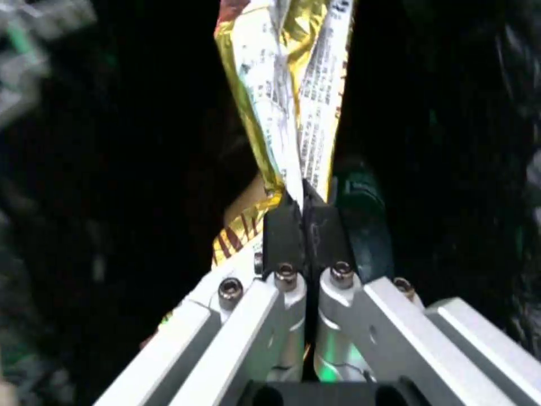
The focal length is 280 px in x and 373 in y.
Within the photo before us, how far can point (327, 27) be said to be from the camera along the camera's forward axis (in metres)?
0.152

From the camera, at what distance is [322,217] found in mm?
123

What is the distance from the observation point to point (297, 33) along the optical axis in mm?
148

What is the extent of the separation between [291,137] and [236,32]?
4.7 centimetres

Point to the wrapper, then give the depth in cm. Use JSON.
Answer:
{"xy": [287, 84], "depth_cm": 14.0}

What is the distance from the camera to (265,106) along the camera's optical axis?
131 millimetres

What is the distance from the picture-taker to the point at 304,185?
0.139 m

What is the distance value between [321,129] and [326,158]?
12mm

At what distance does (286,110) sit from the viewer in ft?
0.445

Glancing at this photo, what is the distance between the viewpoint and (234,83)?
5.28 inches

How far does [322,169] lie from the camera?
146 mm

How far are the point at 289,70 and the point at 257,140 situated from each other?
34 mm

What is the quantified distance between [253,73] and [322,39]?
0.046 metres

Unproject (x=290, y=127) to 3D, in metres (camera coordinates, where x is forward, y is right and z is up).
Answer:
(0.136, 0.009, 0.028)

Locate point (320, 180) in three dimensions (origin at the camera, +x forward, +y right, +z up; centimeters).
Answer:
(14.6, 2.6, 0.9)
